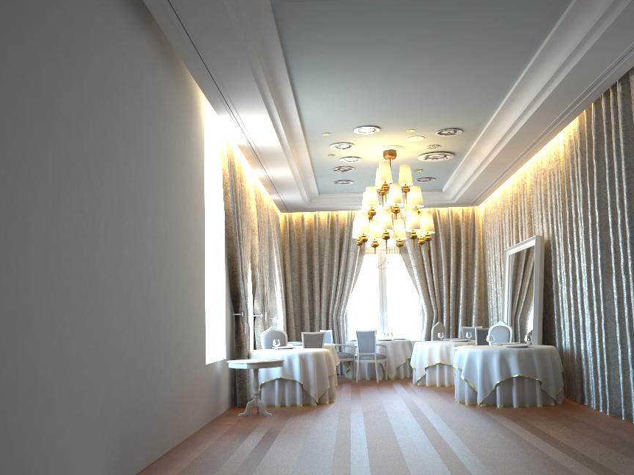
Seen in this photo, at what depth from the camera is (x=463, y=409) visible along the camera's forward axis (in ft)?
30.5

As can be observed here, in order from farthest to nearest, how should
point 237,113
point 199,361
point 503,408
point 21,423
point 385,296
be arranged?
point 385,296
point 503,408
point 237,113
point 199,361
point 21,423

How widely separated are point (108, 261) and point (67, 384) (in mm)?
1154

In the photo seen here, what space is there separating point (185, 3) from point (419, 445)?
4.81 meters

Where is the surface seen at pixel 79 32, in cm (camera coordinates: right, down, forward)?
(-173, -149, 477)

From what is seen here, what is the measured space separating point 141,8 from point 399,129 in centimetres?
521

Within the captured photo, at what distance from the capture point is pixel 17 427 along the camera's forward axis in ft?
12.1

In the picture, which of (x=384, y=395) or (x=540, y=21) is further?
(x=384, y=395)

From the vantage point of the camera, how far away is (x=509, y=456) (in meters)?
6.05

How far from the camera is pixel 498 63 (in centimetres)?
791

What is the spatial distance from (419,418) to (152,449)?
375 centimetres

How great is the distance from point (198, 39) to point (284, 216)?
10.3 meters

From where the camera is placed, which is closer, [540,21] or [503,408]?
[540,21]

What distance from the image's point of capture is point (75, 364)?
4.49m

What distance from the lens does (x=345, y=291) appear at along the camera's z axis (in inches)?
634

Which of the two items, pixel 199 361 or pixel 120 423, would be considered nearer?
pixel 120 423

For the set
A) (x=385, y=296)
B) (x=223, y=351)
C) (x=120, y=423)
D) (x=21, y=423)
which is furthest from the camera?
(x=385, y=296)

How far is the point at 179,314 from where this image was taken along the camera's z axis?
23.9 ft

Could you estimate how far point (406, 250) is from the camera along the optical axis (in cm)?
1647

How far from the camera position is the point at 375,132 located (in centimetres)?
1054

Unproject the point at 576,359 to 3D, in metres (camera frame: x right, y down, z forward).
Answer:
(3.84, 1.81, 9.69)

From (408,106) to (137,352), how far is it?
5.45m

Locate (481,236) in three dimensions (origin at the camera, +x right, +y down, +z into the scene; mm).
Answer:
(4114, -17, 16446)
